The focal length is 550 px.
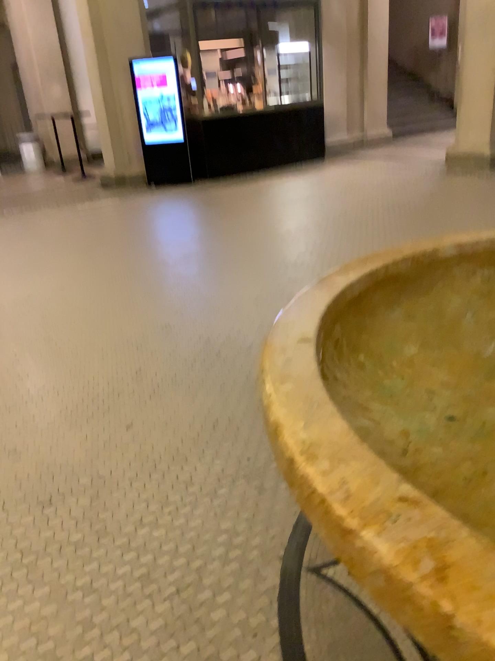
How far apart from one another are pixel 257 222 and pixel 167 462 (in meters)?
3.20

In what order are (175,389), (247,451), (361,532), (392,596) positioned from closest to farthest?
(392,596), (361,532), (247,451), (175,389)

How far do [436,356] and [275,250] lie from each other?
10.1 feet

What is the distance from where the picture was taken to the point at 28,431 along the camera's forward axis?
2.48m

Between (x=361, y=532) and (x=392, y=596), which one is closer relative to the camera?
(x=392, y=596)

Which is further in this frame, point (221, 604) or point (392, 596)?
point (221, 604)

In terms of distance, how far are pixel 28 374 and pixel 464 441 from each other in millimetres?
2499

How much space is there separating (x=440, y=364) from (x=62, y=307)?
3101mm

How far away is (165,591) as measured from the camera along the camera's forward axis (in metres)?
1.63

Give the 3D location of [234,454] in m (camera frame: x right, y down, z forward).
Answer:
(-0.05, 0.53, 2.20)

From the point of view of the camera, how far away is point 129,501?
6.55 feet

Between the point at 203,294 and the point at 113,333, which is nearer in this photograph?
the point at 113,333

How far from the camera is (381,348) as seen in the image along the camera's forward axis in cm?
147

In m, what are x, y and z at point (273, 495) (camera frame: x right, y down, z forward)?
(0.10, 0.62, 1.98)

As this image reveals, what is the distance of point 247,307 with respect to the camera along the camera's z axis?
140 inches

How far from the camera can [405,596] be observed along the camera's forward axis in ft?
2.23

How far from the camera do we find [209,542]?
1.79 metres

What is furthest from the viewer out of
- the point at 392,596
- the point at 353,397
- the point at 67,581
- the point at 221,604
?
the point at 67,581

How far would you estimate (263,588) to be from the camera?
1604 mm

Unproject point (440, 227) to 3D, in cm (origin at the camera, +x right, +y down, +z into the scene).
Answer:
(159, -79, 448)

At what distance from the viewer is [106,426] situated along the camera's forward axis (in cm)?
246

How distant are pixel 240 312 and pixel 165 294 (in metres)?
0.67

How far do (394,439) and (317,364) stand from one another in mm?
271
